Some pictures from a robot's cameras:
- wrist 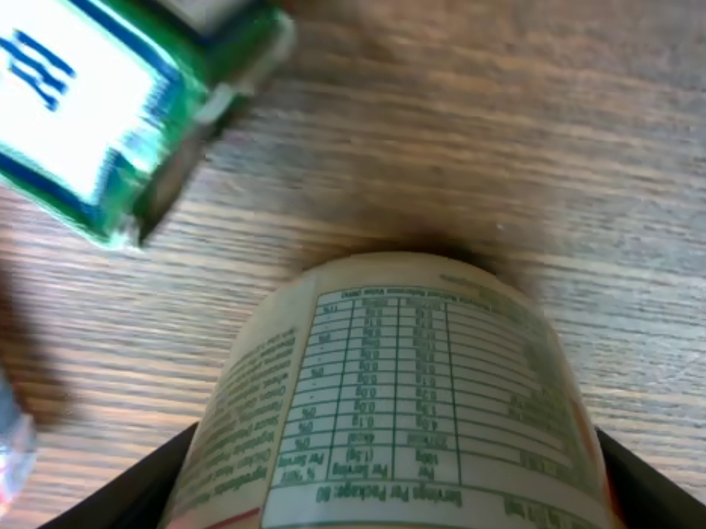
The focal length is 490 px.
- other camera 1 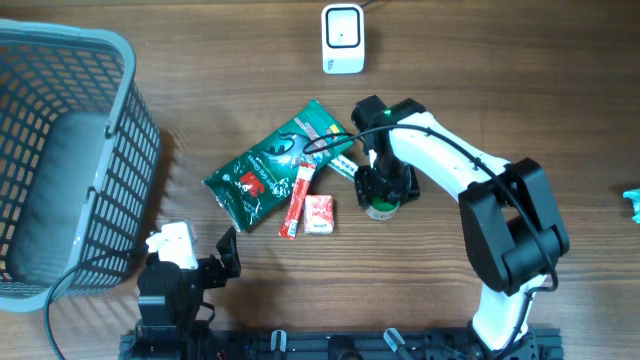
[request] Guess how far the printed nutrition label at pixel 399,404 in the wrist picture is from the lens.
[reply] 6.3 cm
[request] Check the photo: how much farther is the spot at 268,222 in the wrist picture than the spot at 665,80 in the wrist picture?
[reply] 2.5 cm
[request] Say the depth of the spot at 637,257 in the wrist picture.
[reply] 8.9 cm
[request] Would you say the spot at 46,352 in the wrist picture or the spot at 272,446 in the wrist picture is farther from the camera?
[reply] the spot at 46,352 in the wrist picture
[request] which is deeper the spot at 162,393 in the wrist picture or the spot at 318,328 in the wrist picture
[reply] the spot at 162,393 in the wrist picture
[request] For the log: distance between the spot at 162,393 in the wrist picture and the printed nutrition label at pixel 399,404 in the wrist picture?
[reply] 9.0 cm
